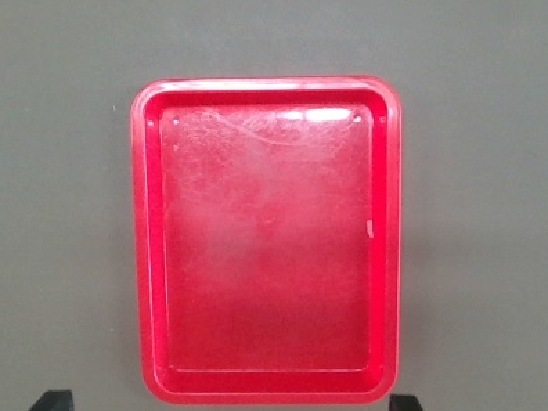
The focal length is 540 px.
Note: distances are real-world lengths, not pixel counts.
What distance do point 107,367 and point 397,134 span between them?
39.6 centimetres

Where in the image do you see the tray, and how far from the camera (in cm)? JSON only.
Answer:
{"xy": [262, 251], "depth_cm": 56.4}

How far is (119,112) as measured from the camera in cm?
55.5

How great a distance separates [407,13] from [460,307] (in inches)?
12.21

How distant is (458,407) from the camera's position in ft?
1.900

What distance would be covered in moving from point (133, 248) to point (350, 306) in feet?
0.784

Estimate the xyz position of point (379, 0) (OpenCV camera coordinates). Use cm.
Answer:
(10.6, -20.5, 53.7)

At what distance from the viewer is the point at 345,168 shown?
55.2 cm

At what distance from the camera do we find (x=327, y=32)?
54.1 cm

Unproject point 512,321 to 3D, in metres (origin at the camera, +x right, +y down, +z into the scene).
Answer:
(0.255, 0.124, 0.568)

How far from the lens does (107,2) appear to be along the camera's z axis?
1.783 ft

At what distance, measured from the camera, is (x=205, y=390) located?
55.5 centimetres

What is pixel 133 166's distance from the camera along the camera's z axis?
21.02 inches

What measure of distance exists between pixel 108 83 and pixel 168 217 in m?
0.151

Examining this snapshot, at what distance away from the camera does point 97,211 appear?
56.7 centimetres
